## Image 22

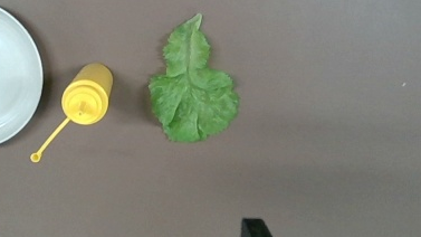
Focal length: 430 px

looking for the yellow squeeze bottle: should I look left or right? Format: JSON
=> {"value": "left"}
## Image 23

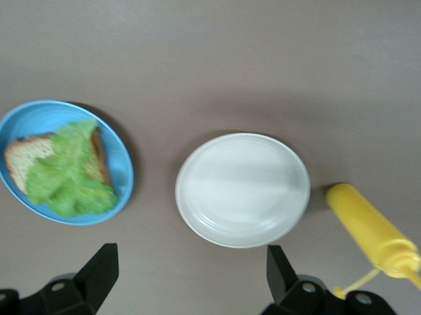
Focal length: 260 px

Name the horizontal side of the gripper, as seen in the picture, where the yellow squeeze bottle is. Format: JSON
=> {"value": "right"}
